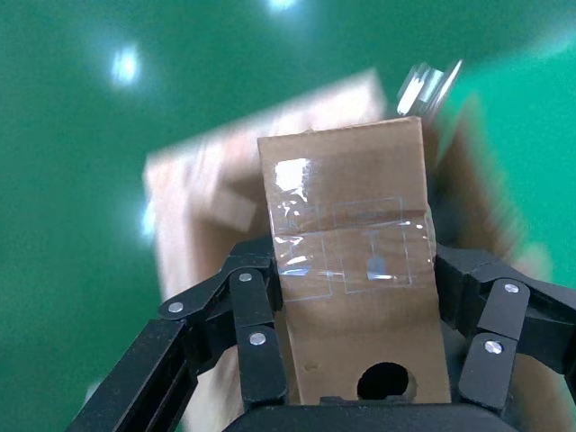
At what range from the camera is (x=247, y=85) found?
0.600 meters

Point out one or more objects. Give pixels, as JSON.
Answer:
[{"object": "box", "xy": [351, 271]}]

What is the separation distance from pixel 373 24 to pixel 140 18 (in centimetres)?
38.0

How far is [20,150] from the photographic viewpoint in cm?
68.2

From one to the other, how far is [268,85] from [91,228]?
0.349 metres

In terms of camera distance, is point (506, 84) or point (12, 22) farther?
point (12, 22)

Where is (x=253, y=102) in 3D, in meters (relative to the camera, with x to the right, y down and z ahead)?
(-0.051, -0.171, 0.595)

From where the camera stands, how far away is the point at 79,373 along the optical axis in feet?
1.952

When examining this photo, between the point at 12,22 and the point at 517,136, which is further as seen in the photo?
the point at 12,22

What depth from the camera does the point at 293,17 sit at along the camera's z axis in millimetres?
595

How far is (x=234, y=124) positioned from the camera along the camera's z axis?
0.598m

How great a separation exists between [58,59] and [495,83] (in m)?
0.694

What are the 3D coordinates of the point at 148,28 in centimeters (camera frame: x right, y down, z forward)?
(-22.5, -30.6, 65.4)

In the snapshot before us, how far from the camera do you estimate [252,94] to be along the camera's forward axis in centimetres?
59.6

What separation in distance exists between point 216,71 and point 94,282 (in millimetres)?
371

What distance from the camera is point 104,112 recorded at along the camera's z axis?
65.2 cm

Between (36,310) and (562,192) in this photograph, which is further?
(36,310)

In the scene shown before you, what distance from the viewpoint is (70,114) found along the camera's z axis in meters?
0.667
